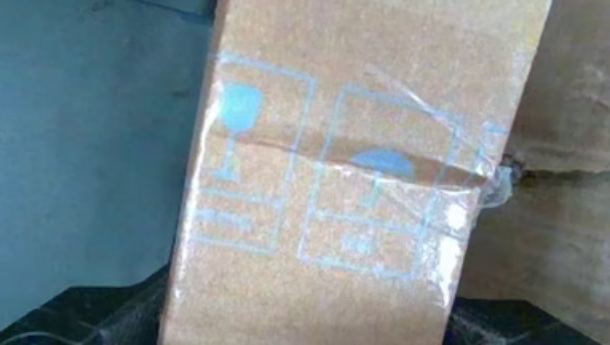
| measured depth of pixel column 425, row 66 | 12.1 centimeters |
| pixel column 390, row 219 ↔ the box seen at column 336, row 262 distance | 1.2 centimeters |
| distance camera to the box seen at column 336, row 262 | 12.4 centimeters |
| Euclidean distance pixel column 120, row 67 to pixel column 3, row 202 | 7.2 centimeters |
